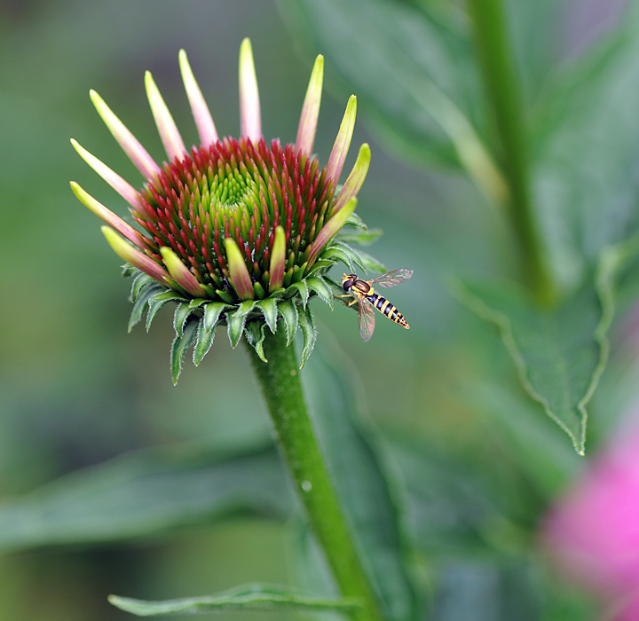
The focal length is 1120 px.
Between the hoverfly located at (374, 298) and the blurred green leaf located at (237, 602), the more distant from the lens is the hoverfly.
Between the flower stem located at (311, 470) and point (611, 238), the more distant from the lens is point (611, 238).
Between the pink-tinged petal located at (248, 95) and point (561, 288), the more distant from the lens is point (561, 288).
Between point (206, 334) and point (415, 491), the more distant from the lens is point (415, 491).
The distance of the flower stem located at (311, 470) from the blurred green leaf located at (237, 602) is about 1.8 cm.
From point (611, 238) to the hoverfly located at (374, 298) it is 5.1 cm.
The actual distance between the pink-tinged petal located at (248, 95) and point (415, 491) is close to 8.3 cm.
